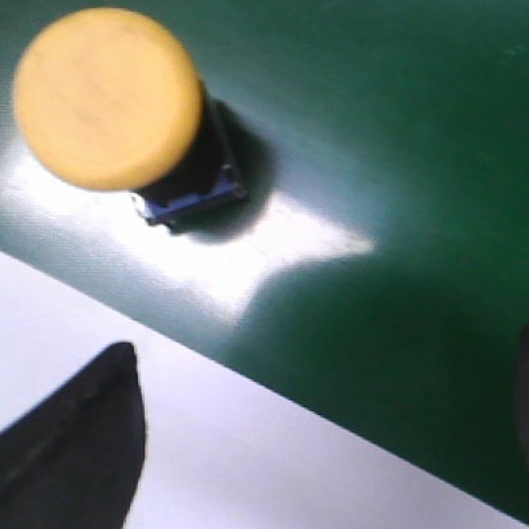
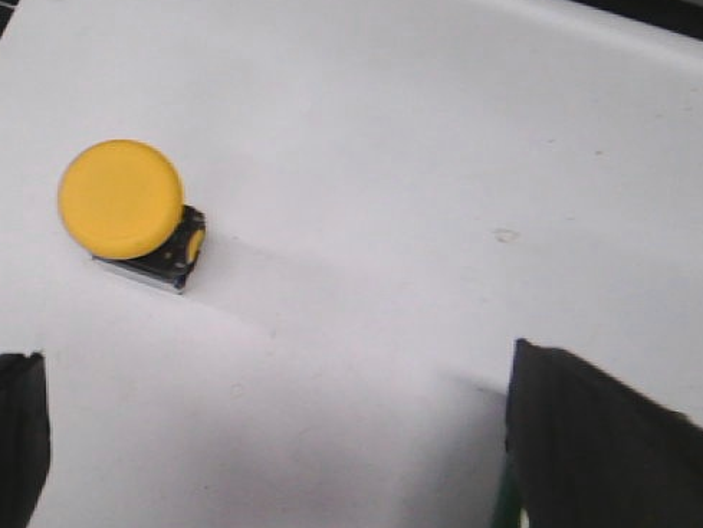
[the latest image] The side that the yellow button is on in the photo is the left.
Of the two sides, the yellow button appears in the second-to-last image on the left.
